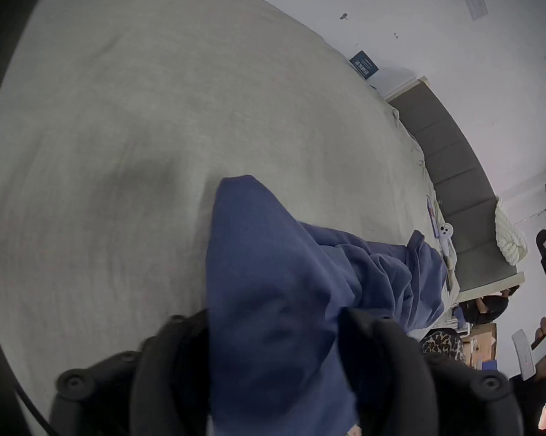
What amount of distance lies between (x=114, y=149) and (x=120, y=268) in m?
0.066

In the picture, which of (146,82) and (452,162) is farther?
(452,162)

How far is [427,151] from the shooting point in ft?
2.478

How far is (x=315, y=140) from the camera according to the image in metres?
0.221

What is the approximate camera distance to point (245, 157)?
14.8cm

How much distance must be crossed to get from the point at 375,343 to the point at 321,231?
10.5 centimetres

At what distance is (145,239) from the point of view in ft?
0.294

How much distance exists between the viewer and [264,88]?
0.194 meters

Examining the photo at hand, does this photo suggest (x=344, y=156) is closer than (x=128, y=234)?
No

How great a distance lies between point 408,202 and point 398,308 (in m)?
0.348

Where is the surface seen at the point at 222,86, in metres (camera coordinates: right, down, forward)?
(-0.047, -0.119, 0.156)

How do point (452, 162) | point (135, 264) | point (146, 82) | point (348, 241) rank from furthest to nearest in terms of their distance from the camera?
point (452, 162), point (348, 241), point (146, 82), point (135, 264)

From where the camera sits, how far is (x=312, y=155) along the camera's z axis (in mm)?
207

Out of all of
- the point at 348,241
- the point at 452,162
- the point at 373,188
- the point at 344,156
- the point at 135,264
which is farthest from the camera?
the point at 452,162

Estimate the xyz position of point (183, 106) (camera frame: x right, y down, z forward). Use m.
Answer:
(-0.066, -0.080, 0.125)

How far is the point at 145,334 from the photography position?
7.3 cm

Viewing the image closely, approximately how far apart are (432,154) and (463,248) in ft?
1.513

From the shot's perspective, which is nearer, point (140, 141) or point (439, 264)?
point (140, 141)

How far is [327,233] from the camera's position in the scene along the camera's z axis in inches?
6.48

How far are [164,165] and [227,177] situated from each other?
41 mm

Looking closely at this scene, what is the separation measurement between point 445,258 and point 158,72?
0.906 meters

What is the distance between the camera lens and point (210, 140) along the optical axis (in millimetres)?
132

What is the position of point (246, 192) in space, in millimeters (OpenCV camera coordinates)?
(-17, -16, 124)
